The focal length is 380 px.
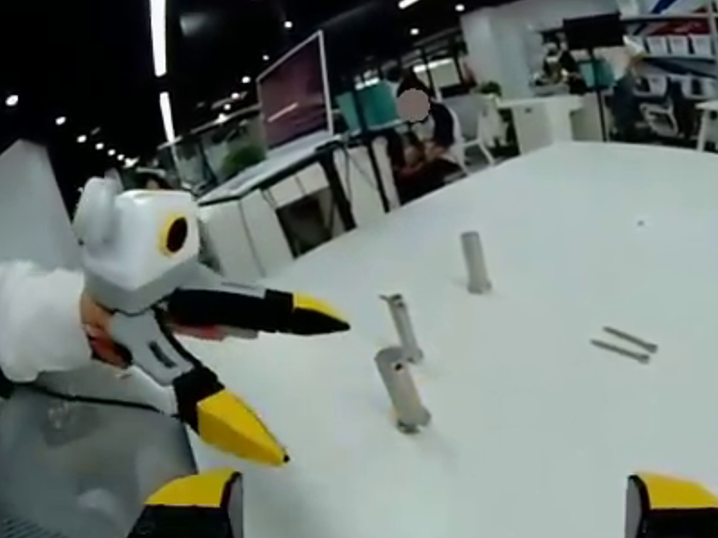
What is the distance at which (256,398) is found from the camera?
0.350 meters

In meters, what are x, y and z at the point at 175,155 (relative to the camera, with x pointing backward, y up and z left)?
(-4.823, 1.646, 2.639)

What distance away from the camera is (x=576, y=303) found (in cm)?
31.6

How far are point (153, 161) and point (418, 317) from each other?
18.146 ft

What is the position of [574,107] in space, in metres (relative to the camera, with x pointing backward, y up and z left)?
(-3.241, 1.761, -2.140)

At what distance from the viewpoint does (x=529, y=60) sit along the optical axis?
4766 mm

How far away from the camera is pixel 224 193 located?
71.9 cm

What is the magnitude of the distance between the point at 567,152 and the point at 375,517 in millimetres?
1018

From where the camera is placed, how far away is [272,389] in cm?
35.5

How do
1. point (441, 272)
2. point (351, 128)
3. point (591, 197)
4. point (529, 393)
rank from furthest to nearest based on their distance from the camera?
point (351, 128) > point (591, 197) > point (441, 272) > point (529, 393)

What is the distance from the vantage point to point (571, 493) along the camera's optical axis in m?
0.161

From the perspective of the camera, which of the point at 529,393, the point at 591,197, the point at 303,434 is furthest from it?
the point at 591,197

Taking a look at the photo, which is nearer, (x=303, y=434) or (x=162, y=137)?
(x=303, y=434)

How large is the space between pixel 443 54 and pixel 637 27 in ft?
9.955

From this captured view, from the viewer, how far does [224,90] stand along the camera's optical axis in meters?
4.873

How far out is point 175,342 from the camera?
0.196 m

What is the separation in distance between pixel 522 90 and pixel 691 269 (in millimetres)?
5761

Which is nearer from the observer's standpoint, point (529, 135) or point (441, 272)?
point (441, 272)

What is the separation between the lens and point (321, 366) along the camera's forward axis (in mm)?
366

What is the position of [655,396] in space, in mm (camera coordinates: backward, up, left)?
(-189, -83, -199)

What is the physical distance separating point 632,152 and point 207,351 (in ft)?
3.386

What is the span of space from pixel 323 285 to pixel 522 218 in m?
0.319

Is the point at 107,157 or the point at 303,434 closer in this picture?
the point at 303,434
